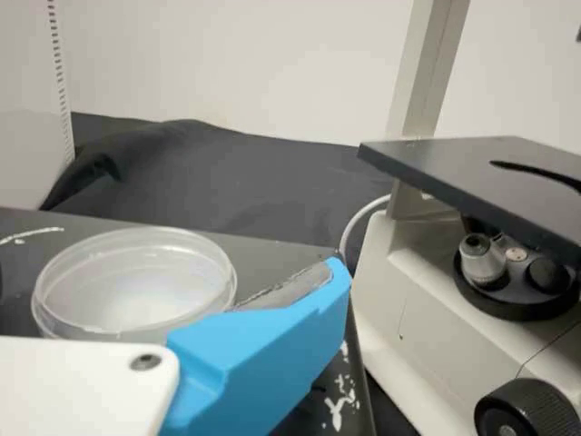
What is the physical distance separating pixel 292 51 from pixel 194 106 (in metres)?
0.302

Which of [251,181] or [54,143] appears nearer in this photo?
[54,143]

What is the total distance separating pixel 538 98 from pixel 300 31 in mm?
576

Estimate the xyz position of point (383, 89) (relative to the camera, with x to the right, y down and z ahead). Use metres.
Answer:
(0.232, -0.321, 0.999)

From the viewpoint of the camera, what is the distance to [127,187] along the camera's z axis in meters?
0.640

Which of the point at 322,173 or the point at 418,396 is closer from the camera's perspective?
the point at 418,396

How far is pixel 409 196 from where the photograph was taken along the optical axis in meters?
0.312

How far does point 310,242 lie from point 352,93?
594 millimetres

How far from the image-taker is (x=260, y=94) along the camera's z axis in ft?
3.411

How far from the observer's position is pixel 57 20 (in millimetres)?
557

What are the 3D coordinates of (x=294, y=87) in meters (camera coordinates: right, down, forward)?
(0.009, -0.334, 1.022)

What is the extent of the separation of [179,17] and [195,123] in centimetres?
25.6

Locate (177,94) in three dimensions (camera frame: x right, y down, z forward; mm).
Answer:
(-306, -329, 1070)

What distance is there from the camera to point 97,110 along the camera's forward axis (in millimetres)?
1122

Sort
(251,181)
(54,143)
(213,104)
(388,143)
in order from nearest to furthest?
(388,143) → (54,143) → (251,181) → (213,104)

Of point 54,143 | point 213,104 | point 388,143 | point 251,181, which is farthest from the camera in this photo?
point 213,104

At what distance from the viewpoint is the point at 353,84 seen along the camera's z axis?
1003mm

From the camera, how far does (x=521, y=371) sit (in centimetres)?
22.9

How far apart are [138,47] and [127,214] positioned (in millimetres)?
661

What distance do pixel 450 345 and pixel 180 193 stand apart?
1.626 feet

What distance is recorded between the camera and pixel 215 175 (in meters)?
0.753

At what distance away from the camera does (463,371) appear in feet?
0.873

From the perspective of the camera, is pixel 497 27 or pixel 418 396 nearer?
pixel 418 396
